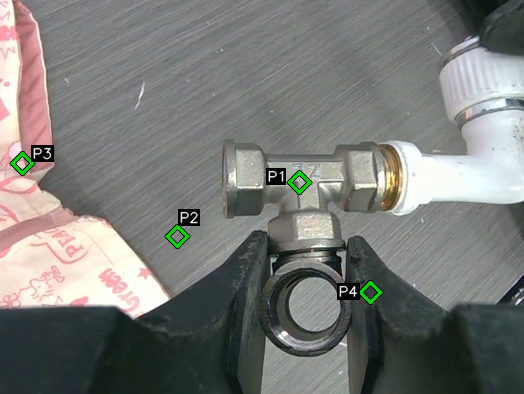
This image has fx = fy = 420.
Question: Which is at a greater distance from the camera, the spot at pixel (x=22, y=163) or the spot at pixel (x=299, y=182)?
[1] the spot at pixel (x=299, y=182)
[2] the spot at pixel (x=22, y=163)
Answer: [2] the spot at pixel (x=22, y=163)

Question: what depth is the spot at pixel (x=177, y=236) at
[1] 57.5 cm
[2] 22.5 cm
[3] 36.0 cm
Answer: [3] 36.0 cm

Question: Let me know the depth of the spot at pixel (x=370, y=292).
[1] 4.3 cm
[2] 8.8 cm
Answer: [2] 8.8 cm

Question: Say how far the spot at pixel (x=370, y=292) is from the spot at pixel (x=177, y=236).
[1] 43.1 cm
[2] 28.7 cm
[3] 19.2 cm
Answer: [2] 28.7 cm

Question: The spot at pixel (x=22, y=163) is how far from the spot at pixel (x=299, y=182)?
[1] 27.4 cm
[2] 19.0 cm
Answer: [1] 27.4 cm

